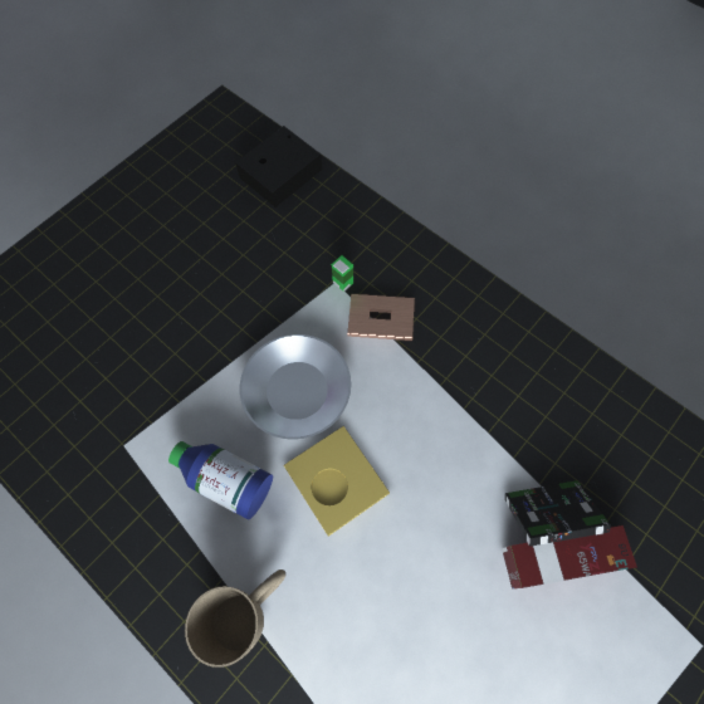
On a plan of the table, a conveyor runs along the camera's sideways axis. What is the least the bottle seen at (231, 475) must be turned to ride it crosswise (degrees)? 61 degrees.
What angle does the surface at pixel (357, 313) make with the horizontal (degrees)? 0 degrees.
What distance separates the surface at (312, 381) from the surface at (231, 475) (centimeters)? 16.9 cm.
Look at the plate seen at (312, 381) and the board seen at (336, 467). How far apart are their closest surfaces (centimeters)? 1.5 cm.
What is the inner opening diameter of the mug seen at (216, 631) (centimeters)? 6.9 cm.
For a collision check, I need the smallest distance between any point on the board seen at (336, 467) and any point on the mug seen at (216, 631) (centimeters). 6.8 cm.
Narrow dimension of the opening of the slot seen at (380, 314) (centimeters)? 1.5 cm.
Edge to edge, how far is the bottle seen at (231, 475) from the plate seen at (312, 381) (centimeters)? 4.2 cm.
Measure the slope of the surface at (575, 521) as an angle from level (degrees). 41 degrees.
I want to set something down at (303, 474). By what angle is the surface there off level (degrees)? 0 degrees.
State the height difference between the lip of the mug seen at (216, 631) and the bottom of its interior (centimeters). 8.3 cm.
